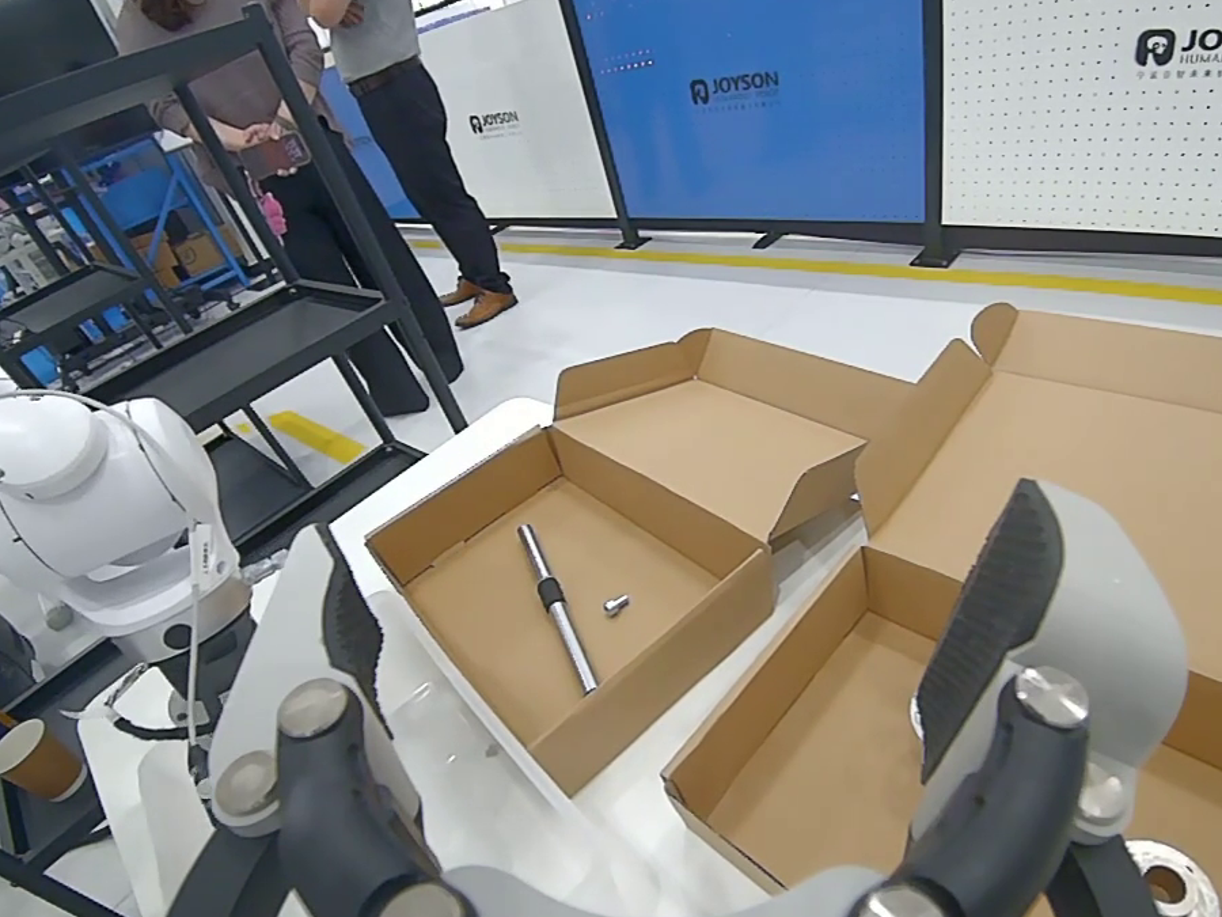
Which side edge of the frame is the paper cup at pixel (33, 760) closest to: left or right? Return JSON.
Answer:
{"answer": "left"}
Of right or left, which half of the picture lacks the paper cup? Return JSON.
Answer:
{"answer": "right"}
